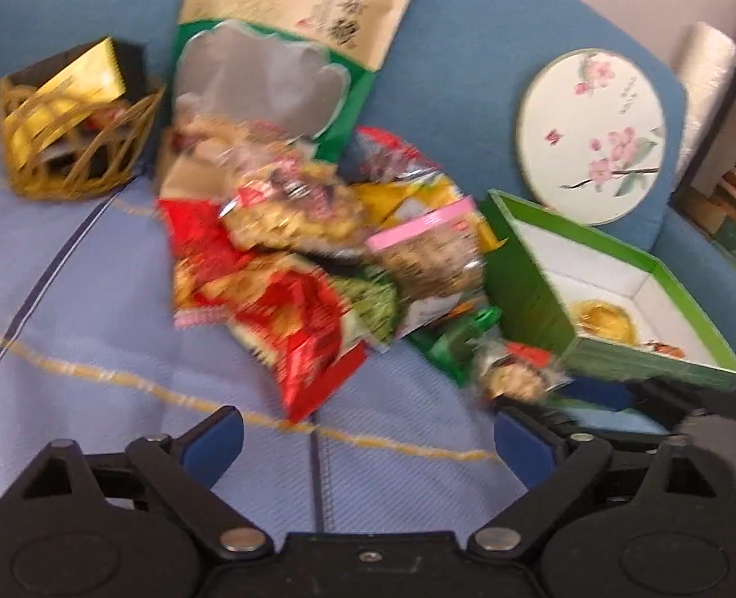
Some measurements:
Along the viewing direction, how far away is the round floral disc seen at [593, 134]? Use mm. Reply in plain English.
Roughly 397 millimetres from the viewpoint.

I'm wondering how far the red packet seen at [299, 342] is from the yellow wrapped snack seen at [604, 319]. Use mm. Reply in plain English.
It's about 261 millimetres.

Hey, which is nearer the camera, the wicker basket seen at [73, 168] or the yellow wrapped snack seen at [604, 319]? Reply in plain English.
Pretty sure it's the wicker basket.

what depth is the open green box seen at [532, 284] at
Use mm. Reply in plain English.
The camera is 308 millimetres from the open green box seen at [532, 284].

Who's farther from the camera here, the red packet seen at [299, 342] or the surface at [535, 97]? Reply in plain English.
Looks like the surface at [535, 97].

